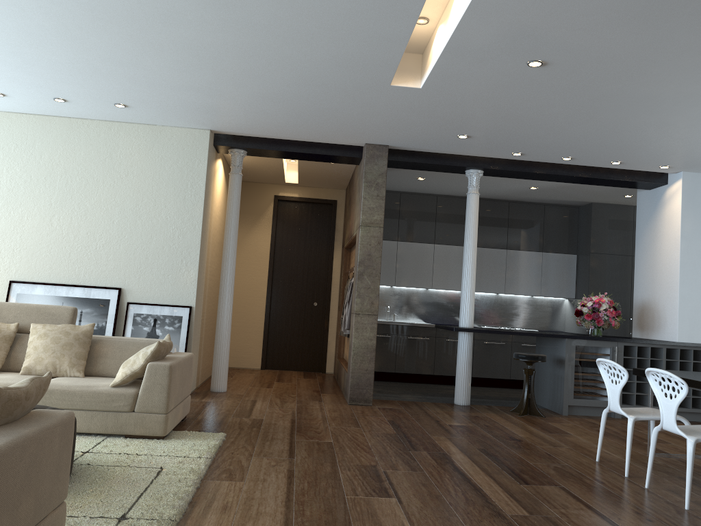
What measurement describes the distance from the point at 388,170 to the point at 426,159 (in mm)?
1067

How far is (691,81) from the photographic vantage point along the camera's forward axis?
15.3 ft

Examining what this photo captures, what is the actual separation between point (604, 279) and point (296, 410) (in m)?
5.76

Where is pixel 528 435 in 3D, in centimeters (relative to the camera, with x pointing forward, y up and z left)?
(572, -163, -168)

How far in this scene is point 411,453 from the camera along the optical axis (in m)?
4.71

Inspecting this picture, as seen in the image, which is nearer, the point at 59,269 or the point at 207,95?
the point at 207,95

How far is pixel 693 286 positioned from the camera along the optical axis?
7.28 metres

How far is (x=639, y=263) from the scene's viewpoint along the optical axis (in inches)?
321

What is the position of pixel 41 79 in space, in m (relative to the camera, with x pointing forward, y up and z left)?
(5.59, 1.69, 2.84)

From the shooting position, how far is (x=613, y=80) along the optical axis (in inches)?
186

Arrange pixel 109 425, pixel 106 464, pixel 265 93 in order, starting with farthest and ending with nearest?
pixel 265 93 → pixel 109 425 → pixel 106 464

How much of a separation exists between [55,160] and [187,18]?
134 inches

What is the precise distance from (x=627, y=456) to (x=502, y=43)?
310cm

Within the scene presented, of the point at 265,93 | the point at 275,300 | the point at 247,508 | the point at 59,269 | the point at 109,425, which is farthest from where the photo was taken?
the point at 275,300

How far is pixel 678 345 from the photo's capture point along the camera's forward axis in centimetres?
721

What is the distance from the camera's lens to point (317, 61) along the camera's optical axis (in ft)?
15.6

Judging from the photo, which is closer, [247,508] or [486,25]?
[247,508]

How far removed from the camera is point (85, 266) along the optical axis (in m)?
6.69

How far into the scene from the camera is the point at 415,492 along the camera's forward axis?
3.72 meters

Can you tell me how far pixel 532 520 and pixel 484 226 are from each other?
22.7 ft

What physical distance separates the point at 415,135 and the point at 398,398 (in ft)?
10.5

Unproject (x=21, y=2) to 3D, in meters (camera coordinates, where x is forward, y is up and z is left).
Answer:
(4.09, 1.75, 2.21)

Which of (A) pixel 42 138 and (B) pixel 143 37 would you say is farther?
(A) pixel 42 138
